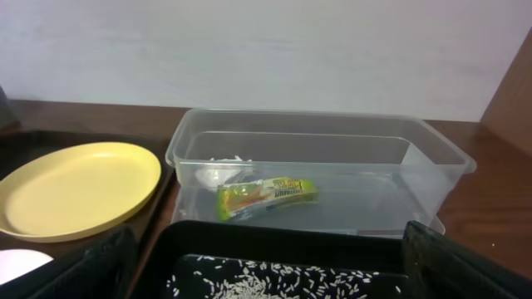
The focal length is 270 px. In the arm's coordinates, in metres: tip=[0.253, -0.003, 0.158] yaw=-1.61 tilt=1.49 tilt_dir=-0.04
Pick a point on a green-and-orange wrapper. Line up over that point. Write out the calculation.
Green-and-orange wrapper: at (268, 197)
Where the gripper would land: below the image
Gap right in the image ≈ 0.009 m
Gap up in the image ≈ 0.184 m
Image right, in the arm's axes = (cos(yaw), sin(yaw)) = (cos(-1.61), sin(-1.61)) = (-0.039, -0.999)
Image up, in the arm's axes = (-sin(yaw), cos(yaw)) = (0.999, -0.039)
Move = gap right × image right + gap up × image up = 0.009 × (-0.039, -0.999) + 0.184 × (0.999, -0.039) = (0.183, -0.016) m
Goal = tip + move = (0.253, -0.003) + (0.183, -0.016) = (0.436, -0.019) m
Length of the move = √(0.183² + (-0.016)²) = 0.184 m
Lined up already (within 0.02 m)? 0.184 ≥ 0.02, so no
